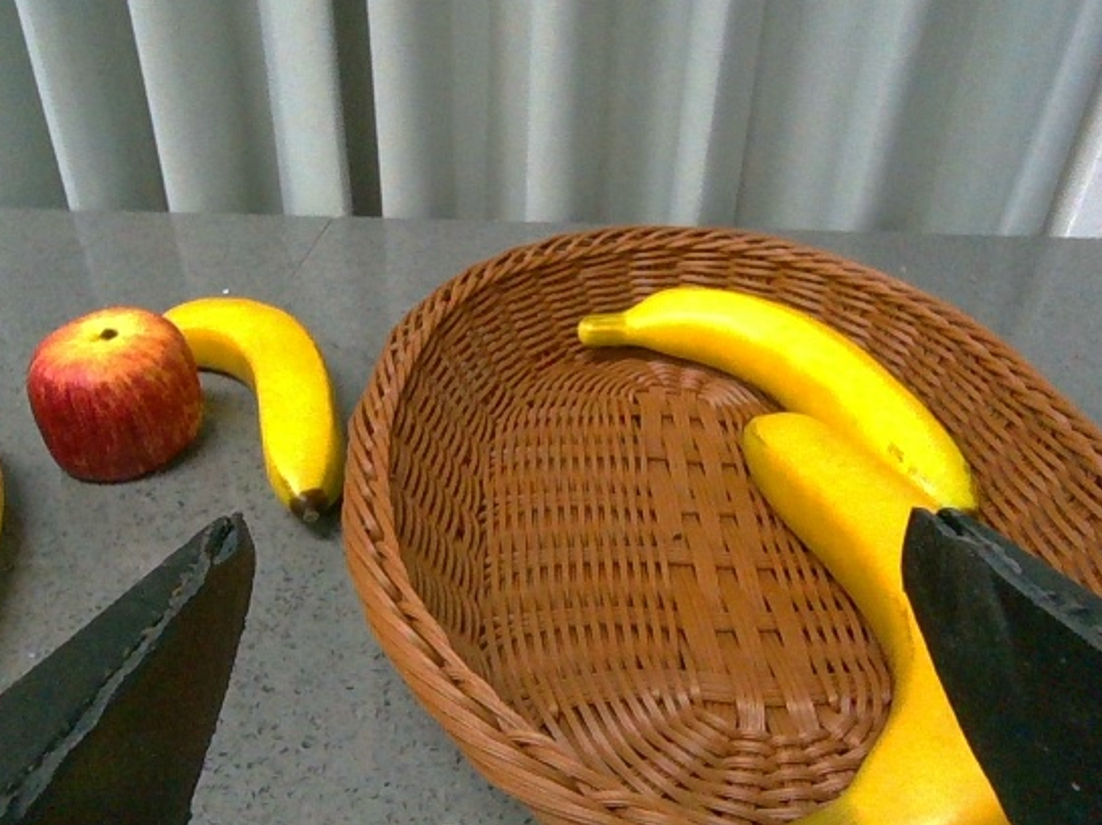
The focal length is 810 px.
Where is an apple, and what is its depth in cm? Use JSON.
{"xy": [116, 401], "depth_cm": 32.9}
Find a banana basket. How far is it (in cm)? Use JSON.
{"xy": [583, 585], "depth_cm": 28.4}
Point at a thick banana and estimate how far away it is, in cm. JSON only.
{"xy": [767, 342], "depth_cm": 36.8}
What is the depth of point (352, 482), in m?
0.249
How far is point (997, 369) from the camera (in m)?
0.314
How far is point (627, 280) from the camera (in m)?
0.421
